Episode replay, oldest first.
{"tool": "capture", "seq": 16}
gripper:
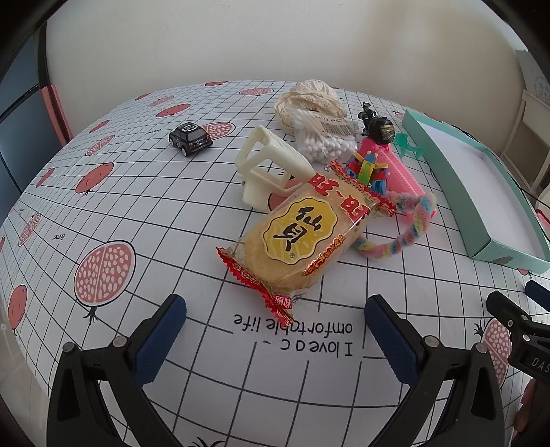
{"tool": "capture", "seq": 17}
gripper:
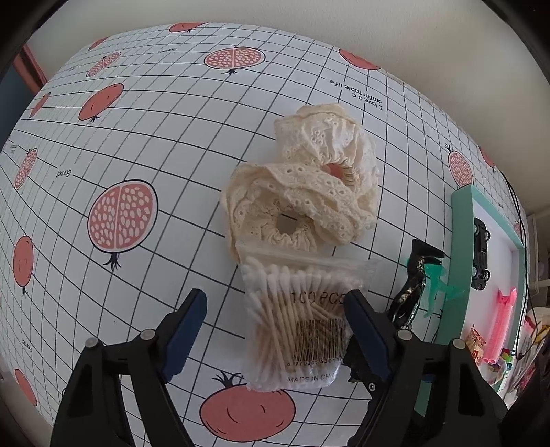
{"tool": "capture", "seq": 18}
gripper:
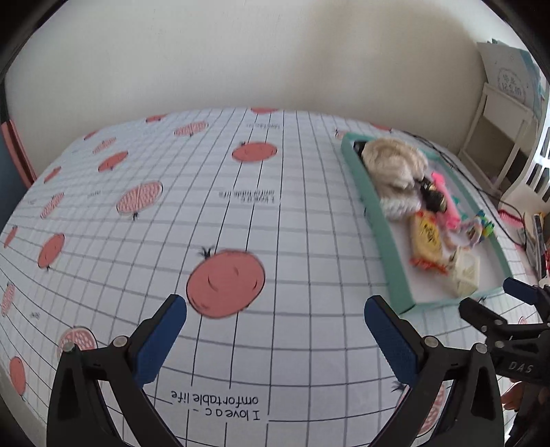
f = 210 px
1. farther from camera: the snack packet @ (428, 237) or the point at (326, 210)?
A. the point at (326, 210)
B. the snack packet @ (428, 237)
A
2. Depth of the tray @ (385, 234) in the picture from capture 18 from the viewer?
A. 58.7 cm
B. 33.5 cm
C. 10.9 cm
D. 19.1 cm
D
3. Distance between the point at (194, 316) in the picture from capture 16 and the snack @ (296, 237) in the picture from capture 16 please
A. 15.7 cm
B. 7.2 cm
B
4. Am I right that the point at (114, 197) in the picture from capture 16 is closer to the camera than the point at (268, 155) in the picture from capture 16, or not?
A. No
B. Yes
A
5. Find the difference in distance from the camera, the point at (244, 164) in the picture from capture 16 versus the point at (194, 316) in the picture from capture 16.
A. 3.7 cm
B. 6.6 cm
A
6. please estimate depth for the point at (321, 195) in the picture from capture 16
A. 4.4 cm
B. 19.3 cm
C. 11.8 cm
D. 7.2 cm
C
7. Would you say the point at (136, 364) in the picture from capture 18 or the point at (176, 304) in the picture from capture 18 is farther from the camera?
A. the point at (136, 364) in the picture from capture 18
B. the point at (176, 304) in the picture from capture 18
B
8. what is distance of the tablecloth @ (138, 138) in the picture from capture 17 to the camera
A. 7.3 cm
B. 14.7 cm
B
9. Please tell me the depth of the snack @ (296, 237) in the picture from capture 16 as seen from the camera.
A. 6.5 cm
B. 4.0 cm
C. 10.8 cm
C
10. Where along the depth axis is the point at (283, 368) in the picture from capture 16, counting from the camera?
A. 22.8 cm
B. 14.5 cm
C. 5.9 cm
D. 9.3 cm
D
